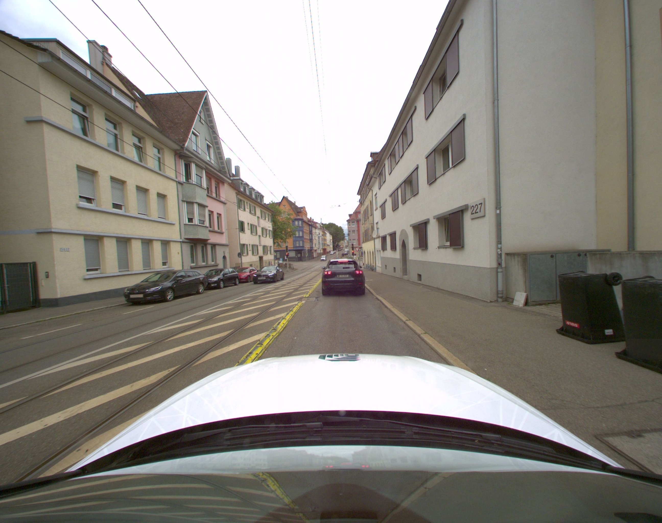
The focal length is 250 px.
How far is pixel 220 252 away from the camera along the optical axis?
25.6m

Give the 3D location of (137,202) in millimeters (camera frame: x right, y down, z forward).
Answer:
(-12374, -3571, 15490)

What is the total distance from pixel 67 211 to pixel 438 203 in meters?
16.3

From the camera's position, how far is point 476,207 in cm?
746

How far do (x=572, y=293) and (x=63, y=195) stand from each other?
1765cm

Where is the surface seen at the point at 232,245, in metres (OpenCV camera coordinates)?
(-12.63, -1.71, 30.45)

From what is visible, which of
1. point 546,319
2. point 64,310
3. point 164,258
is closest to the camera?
point 546,319

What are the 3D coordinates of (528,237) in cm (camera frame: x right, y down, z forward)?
(551, -63, 707)

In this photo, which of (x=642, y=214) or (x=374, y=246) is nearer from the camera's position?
(x=642, y=214)

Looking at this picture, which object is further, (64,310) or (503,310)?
(64,310)

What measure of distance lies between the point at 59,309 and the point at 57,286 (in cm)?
97

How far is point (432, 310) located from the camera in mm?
6908

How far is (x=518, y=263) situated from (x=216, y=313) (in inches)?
356

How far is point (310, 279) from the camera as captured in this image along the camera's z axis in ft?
78.0

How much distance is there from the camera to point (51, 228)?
10.5 meters

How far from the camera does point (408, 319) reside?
6141 millimetres

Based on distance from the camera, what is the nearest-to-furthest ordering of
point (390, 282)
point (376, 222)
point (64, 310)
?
point (64, 310) < point (390, 282) < point (376, 222)

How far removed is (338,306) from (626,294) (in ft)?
21.7

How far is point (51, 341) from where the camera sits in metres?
5.72

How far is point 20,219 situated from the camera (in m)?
10.5

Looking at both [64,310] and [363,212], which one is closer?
[64,310]

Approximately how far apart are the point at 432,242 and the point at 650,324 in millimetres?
8466

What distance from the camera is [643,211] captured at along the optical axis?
19.3 feet
